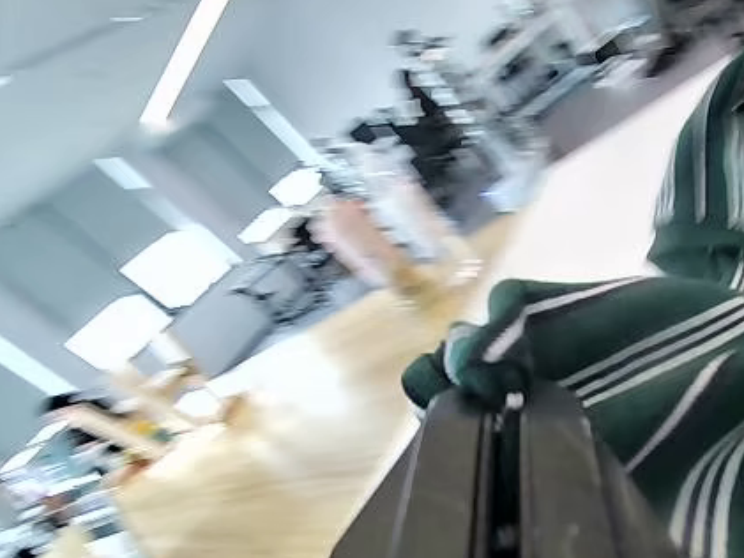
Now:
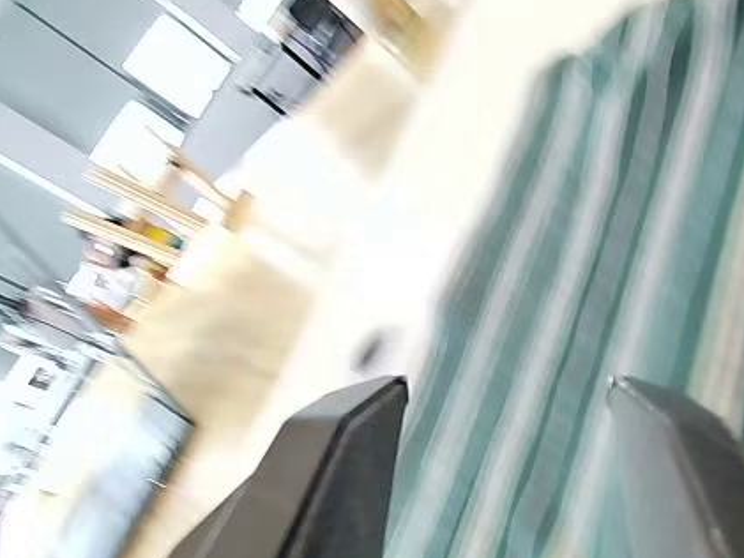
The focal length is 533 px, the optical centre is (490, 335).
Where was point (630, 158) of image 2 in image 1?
hidden
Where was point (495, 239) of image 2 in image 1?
hidden
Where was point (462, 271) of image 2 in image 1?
hidden
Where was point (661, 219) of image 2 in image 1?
hidden
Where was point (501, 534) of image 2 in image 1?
out of view
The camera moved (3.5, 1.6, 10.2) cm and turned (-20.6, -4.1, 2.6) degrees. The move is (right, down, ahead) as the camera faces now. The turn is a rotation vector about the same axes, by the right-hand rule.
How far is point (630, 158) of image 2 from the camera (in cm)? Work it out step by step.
Same point in image 1: hidden, so can't triangulate
Depth ≈ 22.5 cm
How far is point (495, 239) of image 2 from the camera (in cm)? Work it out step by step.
Same point in image 1: hidden, so can't triangulate
Depth ≈ 27.2 cm
